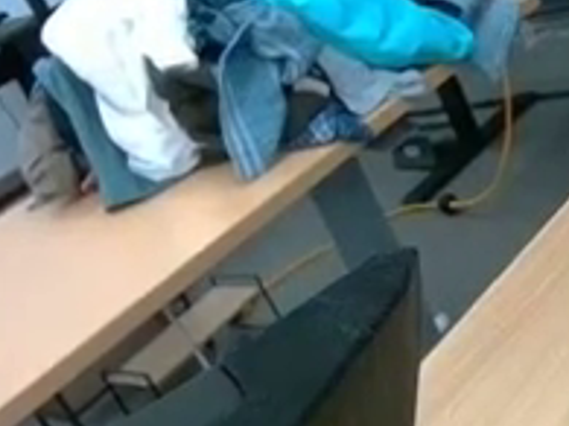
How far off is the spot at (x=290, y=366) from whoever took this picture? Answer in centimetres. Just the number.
7.8
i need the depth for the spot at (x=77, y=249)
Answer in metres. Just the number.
1.419
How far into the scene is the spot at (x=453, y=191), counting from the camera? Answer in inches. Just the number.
120.0
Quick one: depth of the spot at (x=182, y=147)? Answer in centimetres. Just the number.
145.8
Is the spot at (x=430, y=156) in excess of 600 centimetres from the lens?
No.
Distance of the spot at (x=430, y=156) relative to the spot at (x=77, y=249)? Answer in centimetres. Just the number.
211.7
